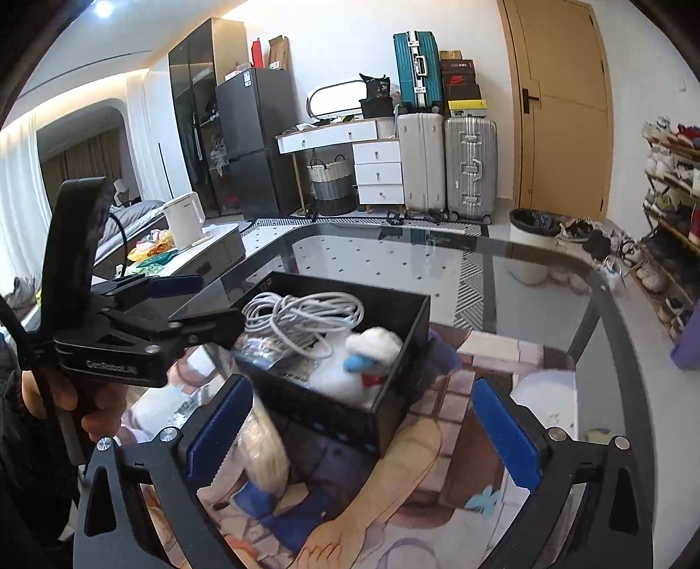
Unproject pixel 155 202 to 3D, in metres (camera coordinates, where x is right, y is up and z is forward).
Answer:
(-1.705, 0.823, 1.590)

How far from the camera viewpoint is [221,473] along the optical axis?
171mm

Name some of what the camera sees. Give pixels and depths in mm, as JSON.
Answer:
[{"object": "black box", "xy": [396, 412], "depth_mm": 183}, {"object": "white plush toy", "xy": [372, 355], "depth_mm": 176}]

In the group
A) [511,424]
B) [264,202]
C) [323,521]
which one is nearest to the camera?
[511,424]

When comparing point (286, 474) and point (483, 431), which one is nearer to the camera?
point (286, 474)

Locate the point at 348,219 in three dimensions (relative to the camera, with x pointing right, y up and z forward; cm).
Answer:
(-11.5, 63.1, 196.6)

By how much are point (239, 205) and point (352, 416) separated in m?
2.668

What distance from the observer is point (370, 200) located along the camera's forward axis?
1.911m

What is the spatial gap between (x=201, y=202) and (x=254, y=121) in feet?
4.388

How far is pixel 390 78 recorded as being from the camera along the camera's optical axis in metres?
1.393

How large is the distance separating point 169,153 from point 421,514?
3.600m

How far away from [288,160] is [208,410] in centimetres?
244.0

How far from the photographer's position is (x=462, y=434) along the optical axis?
0.618 feet

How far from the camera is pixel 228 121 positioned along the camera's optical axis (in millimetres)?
1756

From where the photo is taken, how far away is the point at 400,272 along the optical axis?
0.430 metres

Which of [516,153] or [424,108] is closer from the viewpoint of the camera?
[424,108]

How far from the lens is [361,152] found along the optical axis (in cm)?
170.2

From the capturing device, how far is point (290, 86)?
5.884 feet
